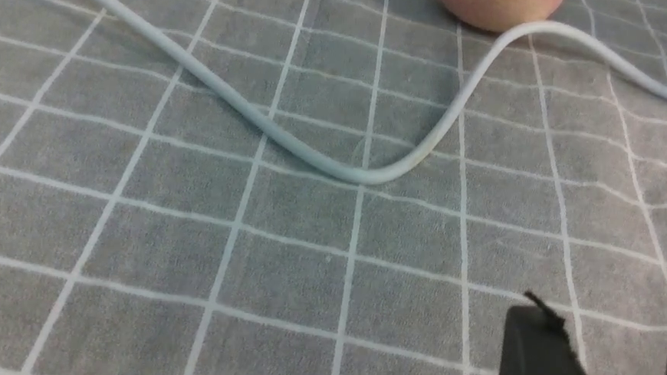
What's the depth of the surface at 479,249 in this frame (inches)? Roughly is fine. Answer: 12
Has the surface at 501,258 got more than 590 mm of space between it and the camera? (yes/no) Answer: No.
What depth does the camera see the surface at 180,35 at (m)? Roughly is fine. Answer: 0.34
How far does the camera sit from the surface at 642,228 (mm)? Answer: 339
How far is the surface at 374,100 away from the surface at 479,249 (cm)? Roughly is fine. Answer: 10
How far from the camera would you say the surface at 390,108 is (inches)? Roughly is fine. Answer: 14
